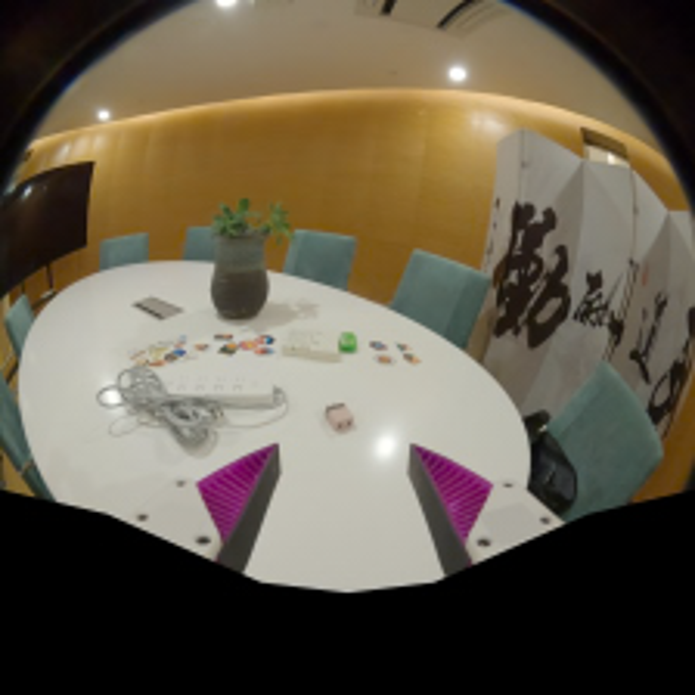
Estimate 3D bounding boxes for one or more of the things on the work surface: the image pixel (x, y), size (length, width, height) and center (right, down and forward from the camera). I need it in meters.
pink charger: [339, 417], [0.046, 0.036, 0.023], [-0.018, 0.135, 0.502] m

